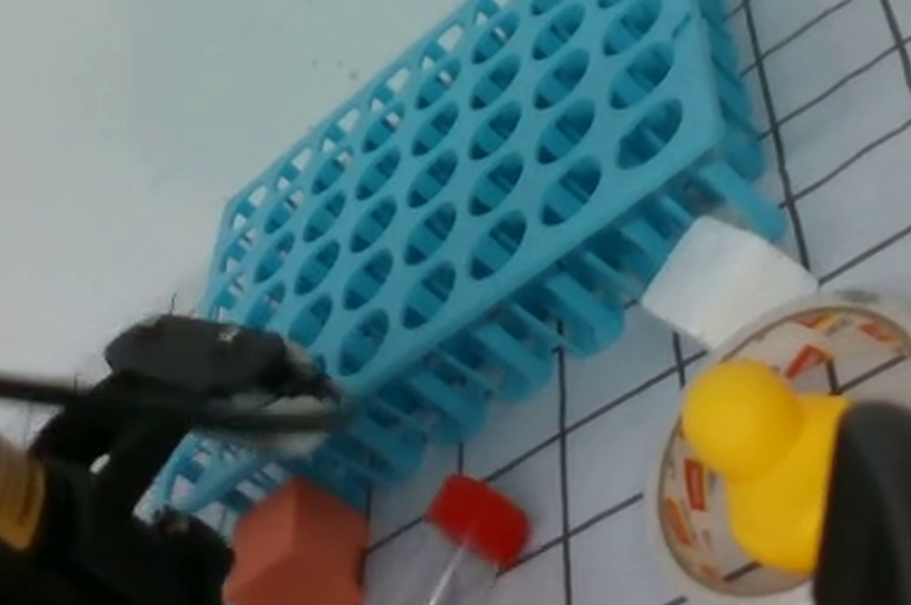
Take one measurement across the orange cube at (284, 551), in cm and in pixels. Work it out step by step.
Physical size ≈ 4.8 cm
Edge pixels: (240, 524), (361, 599)
Size in pixels = √((361 - 240)² + (599 - 524)²) = 142 px
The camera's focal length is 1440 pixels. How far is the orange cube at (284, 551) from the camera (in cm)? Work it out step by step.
Depth = focal length × physical size / size in pixels = 1440 × 4.8 / 142 = 48.7 cm
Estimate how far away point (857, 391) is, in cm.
36.9
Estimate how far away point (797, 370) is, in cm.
38.5
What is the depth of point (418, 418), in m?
0.48
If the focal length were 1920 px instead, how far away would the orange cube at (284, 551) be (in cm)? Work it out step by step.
Depth = focal length × physical size / size in pixels = 1920 × 4.8 / 142 = 64.9 cm
